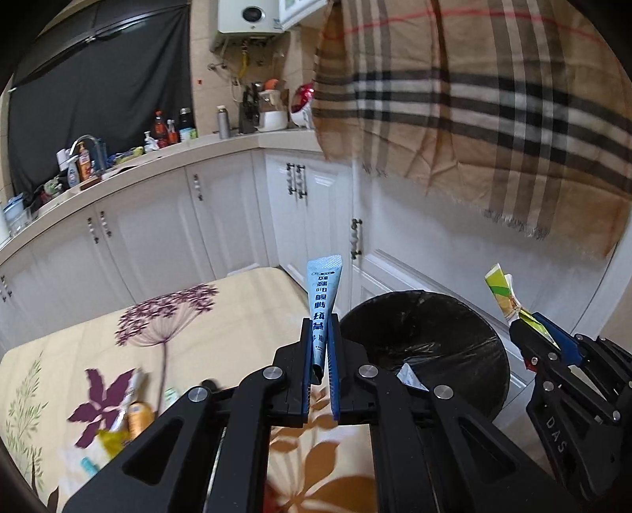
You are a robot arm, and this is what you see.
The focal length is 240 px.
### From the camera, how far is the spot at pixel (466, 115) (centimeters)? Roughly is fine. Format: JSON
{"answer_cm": 24}

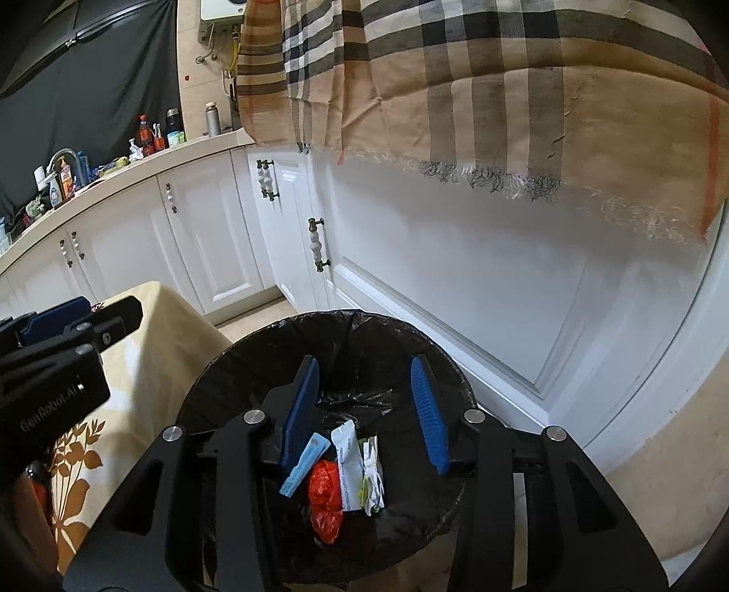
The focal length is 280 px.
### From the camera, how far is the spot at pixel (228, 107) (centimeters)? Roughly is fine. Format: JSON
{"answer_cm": 112}

